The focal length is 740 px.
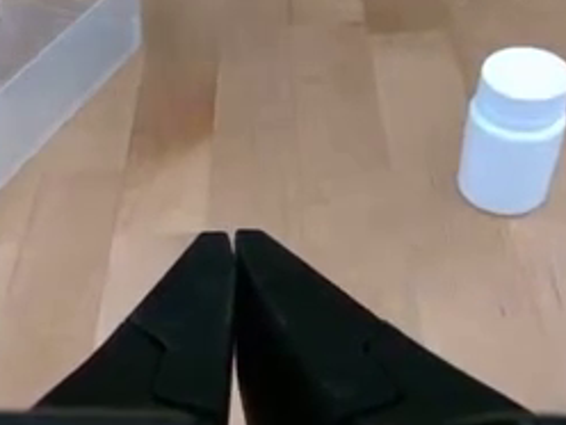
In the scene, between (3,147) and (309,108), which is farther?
(309,108)

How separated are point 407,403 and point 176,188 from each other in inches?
12.69

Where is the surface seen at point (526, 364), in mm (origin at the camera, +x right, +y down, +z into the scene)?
(92, 58, 313)

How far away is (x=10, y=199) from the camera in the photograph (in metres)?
0.38

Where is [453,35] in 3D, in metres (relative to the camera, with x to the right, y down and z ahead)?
(0.099, -0.106, 0.457)

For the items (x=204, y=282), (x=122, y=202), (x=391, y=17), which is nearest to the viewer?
(x=204, y=282)

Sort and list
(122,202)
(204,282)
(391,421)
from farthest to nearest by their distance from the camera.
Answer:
(122,202) > (204,282) > (391,421)

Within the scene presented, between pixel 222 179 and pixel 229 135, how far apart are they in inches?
1.28

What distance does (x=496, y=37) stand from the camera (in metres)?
0.45

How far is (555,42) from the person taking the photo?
44.9 cm

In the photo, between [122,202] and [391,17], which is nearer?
[122,202]

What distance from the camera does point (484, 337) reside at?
321 mm

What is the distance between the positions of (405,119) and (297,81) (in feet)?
0.22

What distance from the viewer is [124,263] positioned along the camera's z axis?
0.35 metres

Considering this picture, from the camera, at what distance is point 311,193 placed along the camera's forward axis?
0.38 metres

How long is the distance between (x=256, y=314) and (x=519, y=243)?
28.5 cm

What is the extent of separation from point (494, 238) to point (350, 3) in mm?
203

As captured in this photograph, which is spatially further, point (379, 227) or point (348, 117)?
point (348, 117)

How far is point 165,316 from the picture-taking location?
79 mm

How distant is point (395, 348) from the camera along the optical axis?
7.6cm

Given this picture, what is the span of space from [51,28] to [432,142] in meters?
0.26

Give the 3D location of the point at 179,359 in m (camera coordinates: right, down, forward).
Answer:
(-0.010, 0.014, 0.070)

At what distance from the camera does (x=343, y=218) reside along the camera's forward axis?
364 mm
